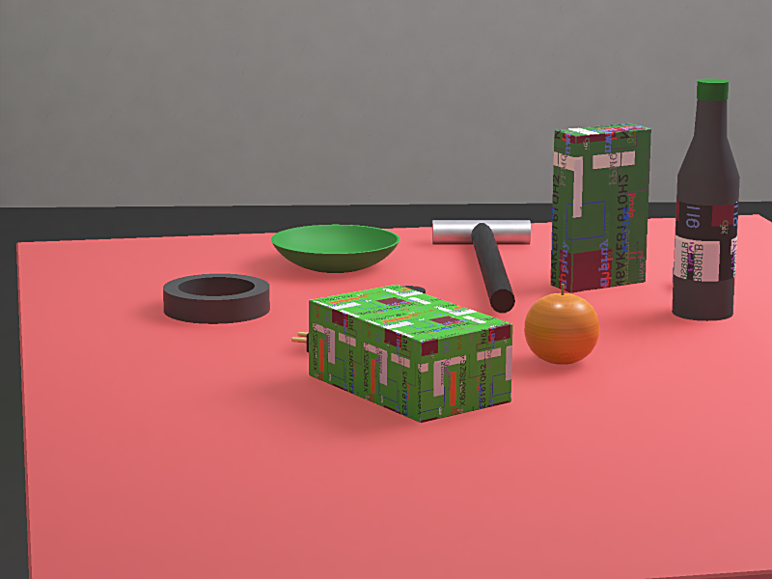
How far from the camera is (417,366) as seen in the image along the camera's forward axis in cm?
162.2

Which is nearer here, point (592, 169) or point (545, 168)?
point (592, 169)

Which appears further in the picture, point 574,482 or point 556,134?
point 556,134

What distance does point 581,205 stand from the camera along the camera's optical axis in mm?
2023

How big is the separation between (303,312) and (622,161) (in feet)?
1.20

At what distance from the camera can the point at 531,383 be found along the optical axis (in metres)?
1.74

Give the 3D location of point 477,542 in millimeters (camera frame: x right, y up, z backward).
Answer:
(63, -175, -1377)

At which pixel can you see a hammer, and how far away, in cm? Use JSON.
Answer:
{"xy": [486, 251], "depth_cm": 211.2}

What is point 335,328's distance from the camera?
171.2cm

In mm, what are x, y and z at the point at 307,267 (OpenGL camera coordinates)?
(-83, 23, -2110)

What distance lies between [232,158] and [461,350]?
379.8 centimetres

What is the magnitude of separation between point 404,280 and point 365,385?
0.41 meters

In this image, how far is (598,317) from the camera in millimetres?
1953

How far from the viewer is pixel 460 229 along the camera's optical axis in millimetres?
2238

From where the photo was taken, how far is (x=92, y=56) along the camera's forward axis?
17.372 feet

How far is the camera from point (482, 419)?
1.64m

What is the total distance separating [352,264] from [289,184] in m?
3.34

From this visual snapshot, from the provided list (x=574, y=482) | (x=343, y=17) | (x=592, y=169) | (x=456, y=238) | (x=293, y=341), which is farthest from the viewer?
(x=343, y=17)
